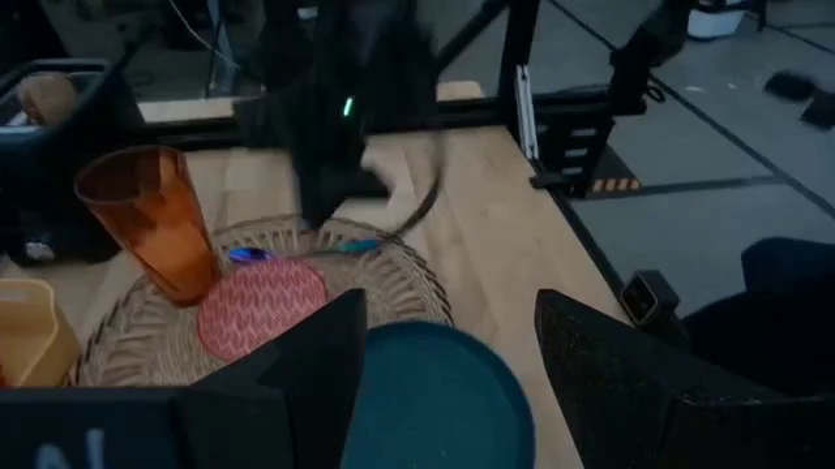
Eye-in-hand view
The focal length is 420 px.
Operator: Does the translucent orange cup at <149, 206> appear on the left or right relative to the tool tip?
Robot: Left
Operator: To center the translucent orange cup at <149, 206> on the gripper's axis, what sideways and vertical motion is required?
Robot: Left 249 mm and down 44 mm
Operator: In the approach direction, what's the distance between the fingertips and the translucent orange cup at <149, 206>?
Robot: ~259 mm
